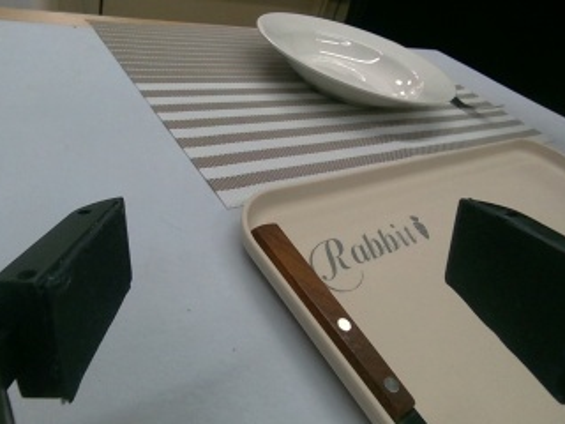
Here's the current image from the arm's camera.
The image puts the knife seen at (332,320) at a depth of 6 inches.
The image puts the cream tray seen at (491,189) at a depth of 13 inches.
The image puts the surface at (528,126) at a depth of 20 inches.
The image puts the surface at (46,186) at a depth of 7 inches.
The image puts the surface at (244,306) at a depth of 7 inches.
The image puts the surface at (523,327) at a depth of 3 inches.
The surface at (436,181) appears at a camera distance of 12 inches.
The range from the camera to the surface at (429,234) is 10 inches.
